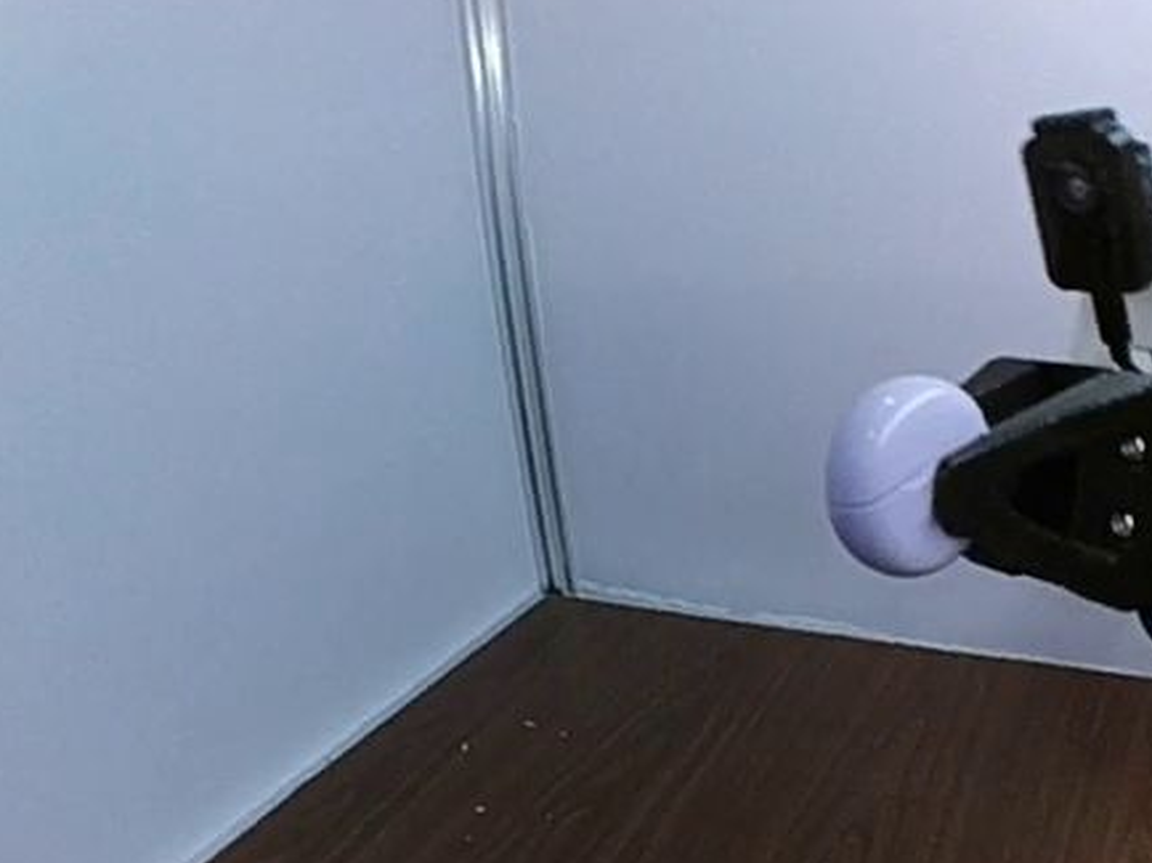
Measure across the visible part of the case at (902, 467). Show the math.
Physical size ≈ 4.7 cm
Opposite edges: (883, 572), (919, 376)
Size in pixels = √((919 − 883)² + (572 − 376)²) = 199 px
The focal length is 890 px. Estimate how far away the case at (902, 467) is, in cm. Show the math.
Depth = focal length × physical size / size in pixels = 890 × 4.7 / 199 = 21.0 cm
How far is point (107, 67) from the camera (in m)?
0.468
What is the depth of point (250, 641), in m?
0.653
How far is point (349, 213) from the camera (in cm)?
69.6
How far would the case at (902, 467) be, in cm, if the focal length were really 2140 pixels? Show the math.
Depth = focal length × physical size / size in pixels = 2140 × 4.7 / 199 = 50.5 cm
